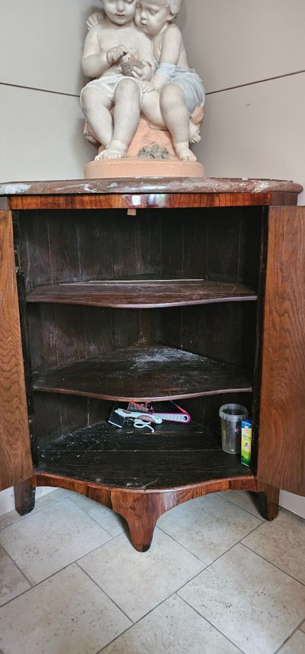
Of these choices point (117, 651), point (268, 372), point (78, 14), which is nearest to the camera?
point (117, 651)

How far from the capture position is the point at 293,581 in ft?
4.48

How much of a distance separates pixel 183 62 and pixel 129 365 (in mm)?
1097

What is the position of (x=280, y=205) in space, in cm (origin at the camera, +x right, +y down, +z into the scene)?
(37, -35, 131)

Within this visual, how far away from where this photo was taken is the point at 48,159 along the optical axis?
1651 mm

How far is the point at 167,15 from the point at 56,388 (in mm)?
1289

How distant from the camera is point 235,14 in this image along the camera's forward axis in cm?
155

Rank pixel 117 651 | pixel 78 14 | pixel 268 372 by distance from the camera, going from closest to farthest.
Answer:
pixel 117 651, pixel 268 372, pixel 78 14

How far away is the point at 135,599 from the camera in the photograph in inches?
51.1

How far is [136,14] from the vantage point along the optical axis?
4.92 feet

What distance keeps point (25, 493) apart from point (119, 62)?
1524mm

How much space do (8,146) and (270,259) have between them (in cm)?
96

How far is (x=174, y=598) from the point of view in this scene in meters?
1.30

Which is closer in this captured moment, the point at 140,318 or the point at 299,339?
the point at 299,339

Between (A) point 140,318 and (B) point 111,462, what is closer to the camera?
(B) point 111,462

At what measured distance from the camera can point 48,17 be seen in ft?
5.14

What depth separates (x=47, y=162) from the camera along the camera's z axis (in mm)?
1652

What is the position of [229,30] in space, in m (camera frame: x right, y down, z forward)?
(0.27, -1.03, 1.58)

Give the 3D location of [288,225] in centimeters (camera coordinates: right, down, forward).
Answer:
(38, -28, 125)

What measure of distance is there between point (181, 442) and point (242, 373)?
1.18ft

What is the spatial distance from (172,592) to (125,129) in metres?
1.42

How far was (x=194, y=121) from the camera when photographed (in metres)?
1.63
